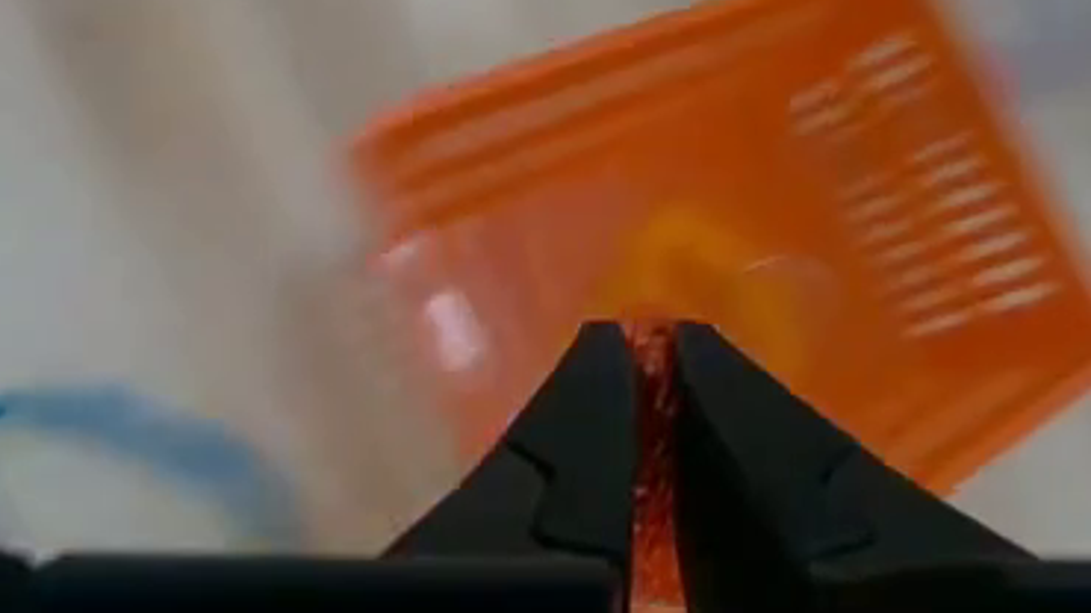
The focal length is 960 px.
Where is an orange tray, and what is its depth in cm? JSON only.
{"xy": [741, 169], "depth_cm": 26.4}
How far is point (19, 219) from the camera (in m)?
0.20
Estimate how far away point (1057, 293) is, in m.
0.23
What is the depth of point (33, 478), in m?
0.19
